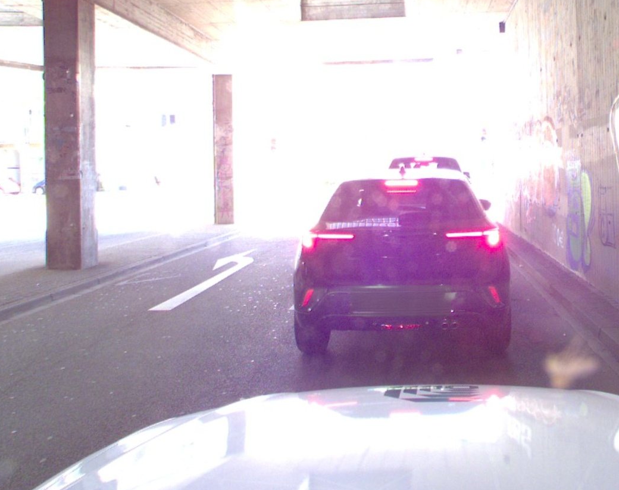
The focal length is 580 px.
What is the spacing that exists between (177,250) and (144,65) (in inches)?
358

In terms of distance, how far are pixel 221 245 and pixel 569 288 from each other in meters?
7.75

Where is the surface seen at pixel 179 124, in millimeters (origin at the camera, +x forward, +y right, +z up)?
(50129, -10200, 10053)

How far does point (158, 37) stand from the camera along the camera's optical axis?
11663 mm

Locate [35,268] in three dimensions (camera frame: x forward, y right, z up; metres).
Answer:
(9.81, -3.95, -0.26)

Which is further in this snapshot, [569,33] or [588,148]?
[569,33]

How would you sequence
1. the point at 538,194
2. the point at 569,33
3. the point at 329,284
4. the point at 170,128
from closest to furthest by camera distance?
1. the point at 329,284
2. the point at 569,33
3. the point at 538,194
4. the point at 170,128

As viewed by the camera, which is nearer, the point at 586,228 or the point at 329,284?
the point at 329,284

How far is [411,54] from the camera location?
1615 centimetres

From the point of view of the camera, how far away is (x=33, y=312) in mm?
7213

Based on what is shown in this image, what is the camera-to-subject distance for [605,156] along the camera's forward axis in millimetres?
5703

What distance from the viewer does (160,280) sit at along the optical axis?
8.75m

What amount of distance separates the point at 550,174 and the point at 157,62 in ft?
42.3

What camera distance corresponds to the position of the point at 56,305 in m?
7.41

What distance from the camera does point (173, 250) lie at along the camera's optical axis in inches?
451

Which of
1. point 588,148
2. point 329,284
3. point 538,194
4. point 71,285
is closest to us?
point 329,284

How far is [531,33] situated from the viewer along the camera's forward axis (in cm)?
938

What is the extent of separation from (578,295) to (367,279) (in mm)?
3084

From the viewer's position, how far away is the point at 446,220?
4.38 meters

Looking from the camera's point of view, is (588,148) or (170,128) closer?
(588,148)

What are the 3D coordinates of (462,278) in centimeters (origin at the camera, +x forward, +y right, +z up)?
(426, 117, -25)

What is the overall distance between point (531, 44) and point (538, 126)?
1539 millimetres

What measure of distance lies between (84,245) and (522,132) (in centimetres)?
788
